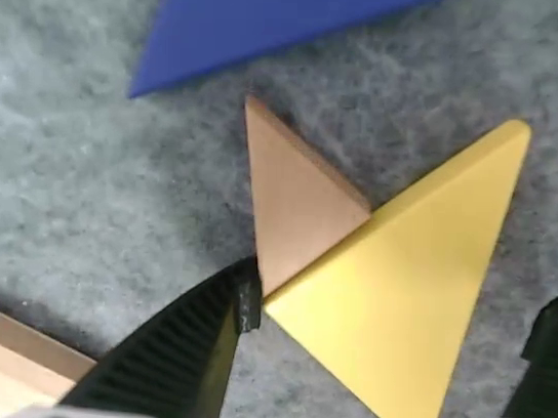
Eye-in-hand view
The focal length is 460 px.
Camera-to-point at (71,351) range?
13.1 centimetres

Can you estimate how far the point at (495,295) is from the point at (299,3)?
8.5 centimetres

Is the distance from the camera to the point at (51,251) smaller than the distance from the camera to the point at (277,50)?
no

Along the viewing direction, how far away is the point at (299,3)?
8.1 centimetres

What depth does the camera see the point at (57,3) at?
9.3 centimetres

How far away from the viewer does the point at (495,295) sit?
11.6 centimetres

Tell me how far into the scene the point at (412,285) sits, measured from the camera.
10.8 centimetres

